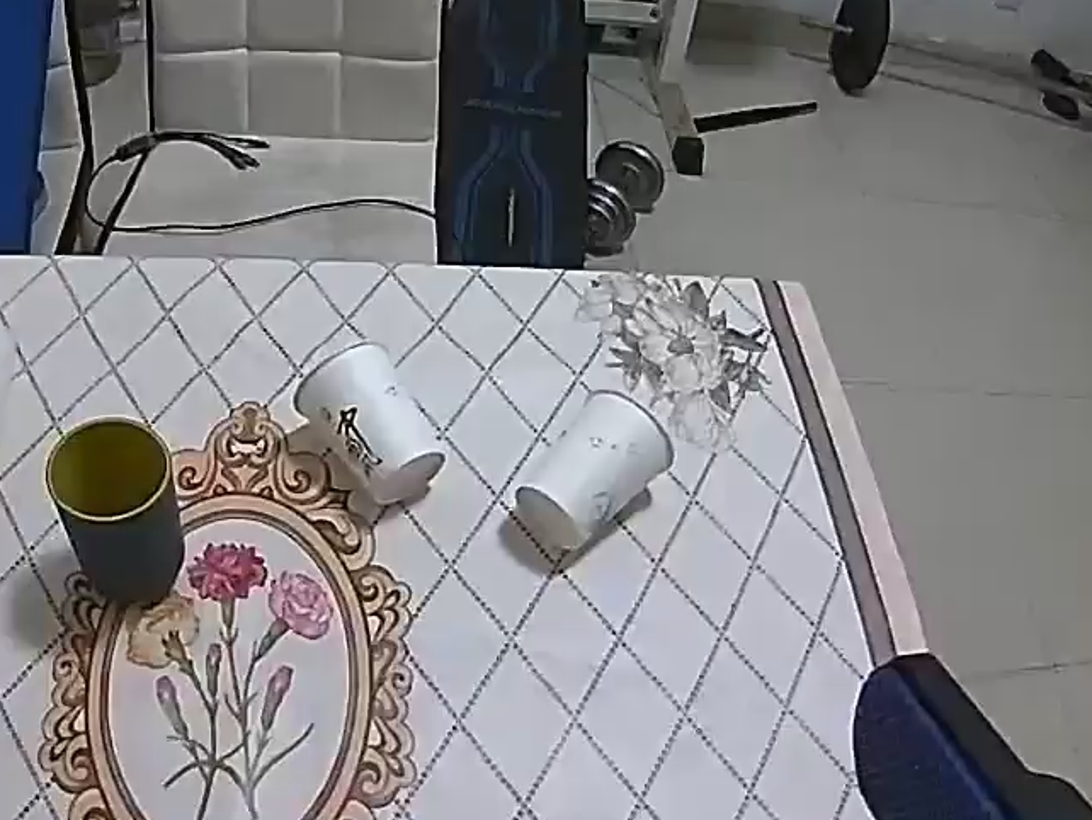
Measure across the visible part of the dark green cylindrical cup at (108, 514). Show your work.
Physical size ≈ 6.6 cm
Edges: (64, 522), (178, 503)
Size in pixels = √((178 − 64)² + (522 − 503)²) = 116 px
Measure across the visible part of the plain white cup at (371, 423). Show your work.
Physical size ≈ 10.7 cm
Edges: (329, 359), (419, 495)
Size in pixels = √((419 − 329)² + (495 − 359)²) = 163 px
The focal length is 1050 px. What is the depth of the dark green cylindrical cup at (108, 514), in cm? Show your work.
Distance = focal length × physical size ÷ size in pixels = 1050 × 6.6 ÷ 116 = 59.7 cm
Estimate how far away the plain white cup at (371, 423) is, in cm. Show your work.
Distance = focal length × physical size ÷ size in pixels = 1050 × 10.7 ÷ 163 = 68.9 cm
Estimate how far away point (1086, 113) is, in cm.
262.5
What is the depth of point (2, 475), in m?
0.69
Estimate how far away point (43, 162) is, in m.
1.35
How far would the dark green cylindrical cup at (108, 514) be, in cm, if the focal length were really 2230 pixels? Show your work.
Distance = focal length × physical size ÷ size in pixels = 2230 × 6.6 ÷ 116 = 126.9 cm
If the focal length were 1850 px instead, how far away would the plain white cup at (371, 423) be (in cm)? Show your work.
Distance = focal length × physical size ÷ size in pixels = 1850 × 10.7 ÷ 163 = 121.4 cm
